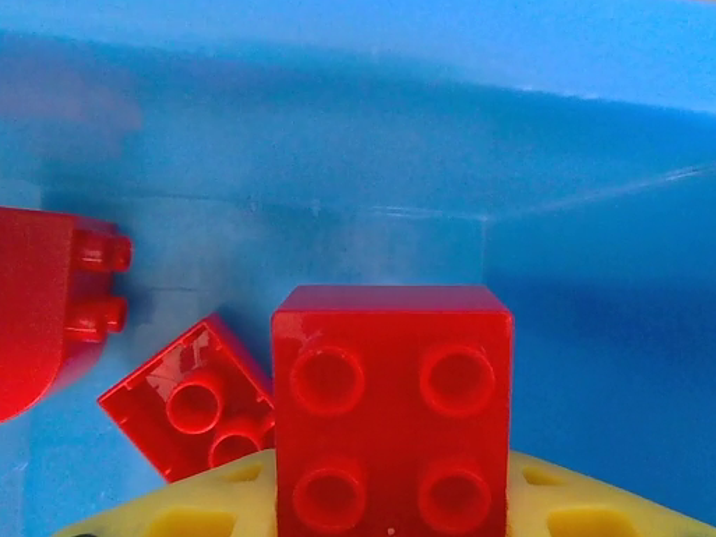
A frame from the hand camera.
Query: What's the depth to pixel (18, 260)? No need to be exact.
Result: 5 in
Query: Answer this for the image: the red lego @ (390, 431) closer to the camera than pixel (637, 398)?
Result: Yes
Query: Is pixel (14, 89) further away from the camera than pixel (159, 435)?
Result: No
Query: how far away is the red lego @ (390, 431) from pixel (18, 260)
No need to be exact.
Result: 4 in
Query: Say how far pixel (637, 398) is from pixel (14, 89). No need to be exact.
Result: 4 in
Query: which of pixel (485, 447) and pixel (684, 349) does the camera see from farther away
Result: Pixel (684, 349)
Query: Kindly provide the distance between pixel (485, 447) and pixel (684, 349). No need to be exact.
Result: 2 in
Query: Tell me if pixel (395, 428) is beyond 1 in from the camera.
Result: Yes
